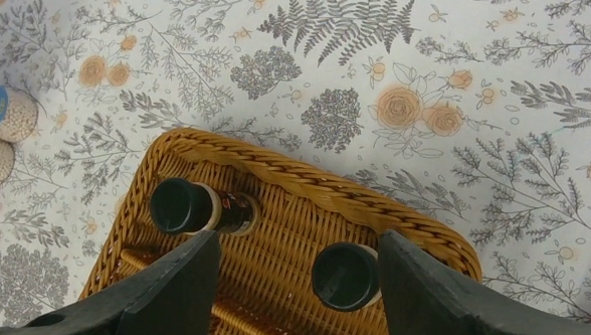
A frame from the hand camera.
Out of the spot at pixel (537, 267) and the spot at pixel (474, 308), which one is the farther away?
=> spot at pixel (537, 267)
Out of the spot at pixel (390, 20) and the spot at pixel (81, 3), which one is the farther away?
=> spot at pixel (81, 3)
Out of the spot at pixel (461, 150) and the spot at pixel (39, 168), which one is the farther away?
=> spot at pixel (39, 168)
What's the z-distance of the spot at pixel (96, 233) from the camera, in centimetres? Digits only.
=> 46.1
